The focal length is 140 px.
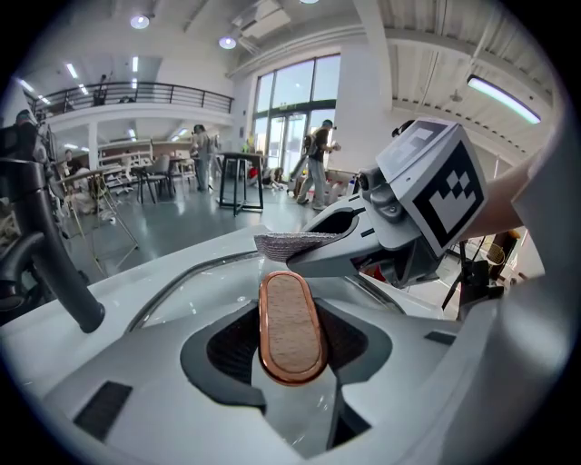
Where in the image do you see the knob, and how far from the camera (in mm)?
[293, 327], 76 mm

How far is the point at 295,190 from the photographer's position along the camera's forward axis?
125.50 inches

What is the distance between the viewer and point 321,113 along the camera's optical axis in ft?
9.807

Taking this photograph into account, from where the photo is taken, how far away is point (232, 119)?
14.271ft

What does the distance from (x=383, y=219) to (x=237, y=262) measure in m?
0.198

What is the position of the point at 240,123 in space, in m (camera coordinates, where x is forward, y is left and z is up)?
(4.276, 1.763, 4.049)

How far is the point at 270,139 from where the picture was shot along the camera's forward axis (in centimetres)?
411.5

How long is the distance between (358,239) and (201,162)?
3320 mm

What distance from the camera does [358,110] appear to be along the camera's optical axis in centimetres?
233.5

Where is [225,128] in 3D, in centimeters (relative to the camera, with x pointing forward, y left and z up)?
(444.9, 243.4, 407.5)

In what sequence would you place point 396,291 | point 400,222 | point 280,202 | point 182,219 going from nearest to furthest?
point 400,222 < point 396,291 < point 182,219 < point 280,202

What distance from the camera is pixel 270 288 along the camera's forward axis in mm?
101

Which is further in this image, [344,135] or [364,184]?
[344,135]

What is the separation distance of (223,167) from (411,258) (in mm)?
2010

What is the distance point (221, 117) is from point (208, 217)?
5.189 m

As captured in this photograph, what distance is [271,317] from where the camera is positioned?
82 mm

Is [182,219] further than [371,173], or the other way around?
[182,219]

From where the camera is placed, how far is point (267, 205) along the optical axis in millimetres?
2197
